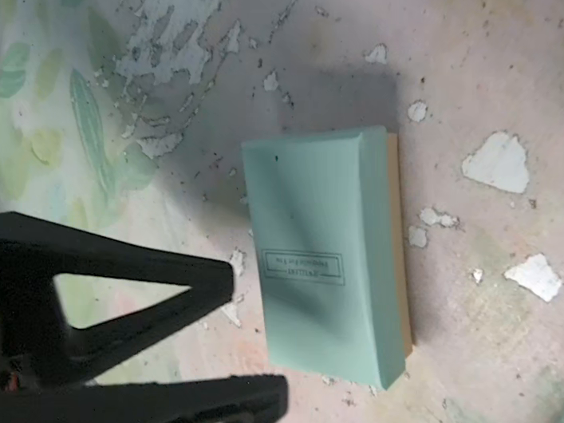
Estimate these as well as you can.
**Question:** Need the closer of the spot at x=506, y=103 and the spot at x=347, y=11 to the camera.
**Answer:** It looks like the spot at x=506, y=103 is nearer.

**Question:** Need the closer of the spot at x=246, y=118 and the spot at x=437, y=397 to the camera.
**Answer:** It looks like the spot at x=437, y=397 is nearer.

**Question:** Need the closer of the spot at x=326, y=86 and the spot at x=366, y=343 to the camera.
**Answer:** It looks like the spot at x=366, y=343 is nearer.

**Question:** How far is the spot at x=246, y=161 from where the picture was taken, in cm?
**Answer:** About 18.9 centimetres from the camera.

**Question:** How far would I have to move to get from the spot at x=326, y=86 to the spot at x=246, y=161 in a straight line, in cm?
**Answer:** Straight line: 4.1 centimetres.

